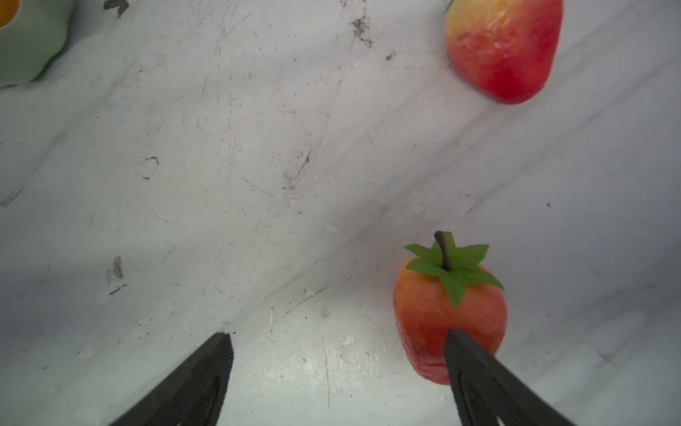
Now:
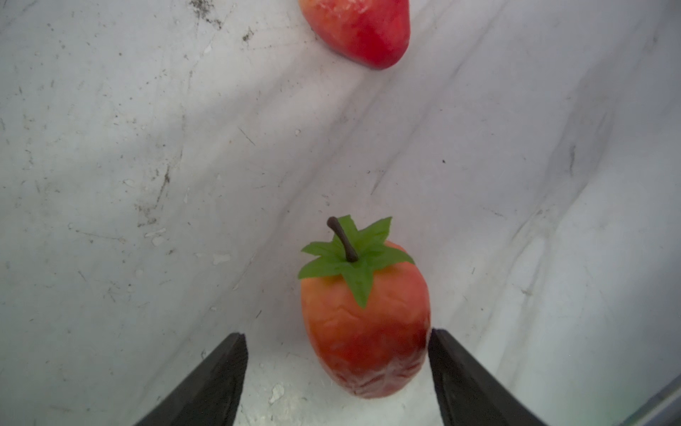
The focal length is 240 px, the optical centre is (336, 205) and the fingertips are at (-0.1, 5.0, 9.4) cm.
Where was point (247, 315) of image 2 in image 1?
[340, 276]
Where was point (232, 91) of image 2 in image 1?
[367, 101]
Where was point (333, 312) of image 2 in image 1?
[425, 302]
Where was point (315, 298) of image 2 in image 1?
[411, 286]
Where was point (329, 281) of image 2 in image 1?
[426, 278]
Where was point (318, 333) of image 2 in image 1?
[408, 312]
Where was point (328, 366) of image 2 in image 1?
[409, 337]
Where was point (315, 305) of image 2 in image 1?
[410, 291]
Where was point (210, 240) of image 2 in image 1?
[327, 213]
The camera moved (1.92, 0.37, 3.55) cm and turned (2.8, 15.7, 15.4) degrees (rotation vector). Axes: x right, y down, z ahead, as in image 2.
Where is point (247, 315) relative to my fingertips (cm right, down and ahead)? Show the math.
Match in image 1: (340, 276)
Lens distortion: small
Without the rotation = (340, 276) rotated by (-2.8, -15.7, -15.4) degrees = (295, 296)
Disparity in x = 295 − 247 = 48 px
Pixels from centre = 295 − 336 = -41 px
Depth = (focal length × move right − pixels from centre × move ahead) / disparity = (240 × 1.92 − (-41) × 3.55) / 48 = (460.8 − (-145.55)) / 48 = 606.35 / 48 = 12.6 cm
Right of the camera ≈ -4.7 cm
Down from the camera ≈ 5.4 cm
Offset = (right, down, depth) − fingertips = (-4.7, 5.4, 12.6) − (-0.1, 5.0, 9.4) = (-4.6, 0.4, 3.2) cm
Between the fingers? no
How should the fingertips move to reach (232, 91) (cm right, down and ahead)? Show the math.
Match in image 1: (367, 101)
Lens distortion: small, but non-square pixels can throw off triangulation
Depth ≈ 14.9 cm
Right of the camera ≈ -6.5 cm
Down from the camera ≈ -6.6 cm
Offset = (right, down, depth) − fingertips = (-6.5, -6.6, 14.9) − (-0.1, 5.0, 9.4) = (-6.4, -11.6, 5.5) cm
Between the fingers? no
